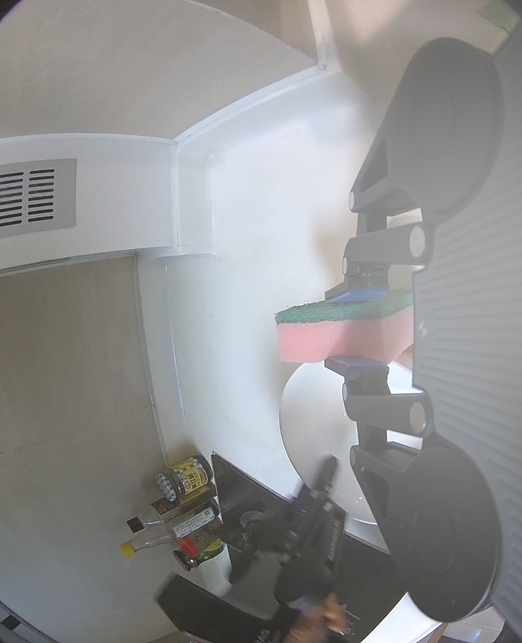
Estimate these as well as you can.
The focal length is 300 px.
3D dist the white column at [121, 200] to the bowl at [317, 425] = 322 mm
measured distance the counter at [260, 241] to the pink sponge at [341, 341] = 228 mm
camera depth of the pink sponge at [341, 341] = 128 mm
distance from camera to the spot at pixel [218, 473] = 510 mm
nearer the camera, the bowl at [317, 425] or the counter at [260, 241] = the bowl
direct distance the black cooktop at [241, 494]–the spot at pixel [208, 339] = 280 mm
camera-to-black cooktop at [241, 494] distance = 469 mm
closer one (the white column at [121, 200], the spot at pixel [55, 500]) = the white column at [121, 200]
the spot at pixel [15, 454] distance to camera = 341 mm
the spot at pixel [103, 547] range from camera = 463 mm
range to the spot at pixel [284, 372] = 343 mm
